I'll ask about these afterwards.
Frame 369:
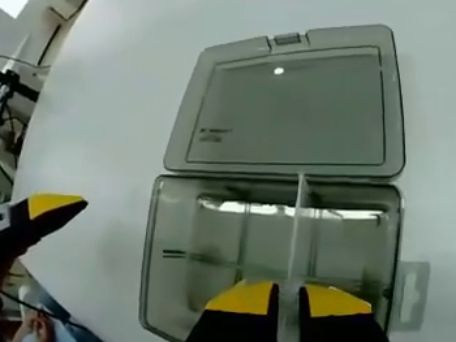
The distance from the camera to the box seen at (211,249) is 0.207 m.
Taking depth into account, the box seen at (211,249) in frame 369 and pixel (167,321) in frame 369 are 0.067 m apart.
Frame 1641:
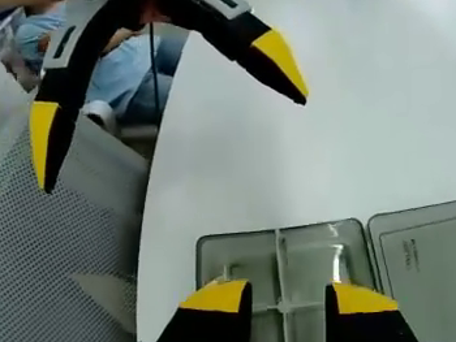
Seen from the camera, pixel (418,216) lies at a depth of 0.162 m.
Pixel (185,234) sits 0.244 m from the camera.
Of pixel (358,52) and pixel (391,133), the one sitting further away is pixel (358,52).
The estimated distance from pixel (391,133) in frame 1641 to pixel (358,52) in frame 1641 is 0.153 m.
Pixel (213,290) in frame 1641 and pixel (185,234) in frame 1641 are 0.147 m apart.
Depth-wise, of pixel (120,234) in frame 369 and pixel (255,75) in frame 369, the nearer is pixel (255,75) in frame 369.
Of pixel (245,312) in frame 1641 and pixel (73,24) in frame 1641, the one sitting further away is pixel (73,24) in frame 1641.
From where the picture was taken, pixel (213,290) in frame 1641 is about 0.101 m away.
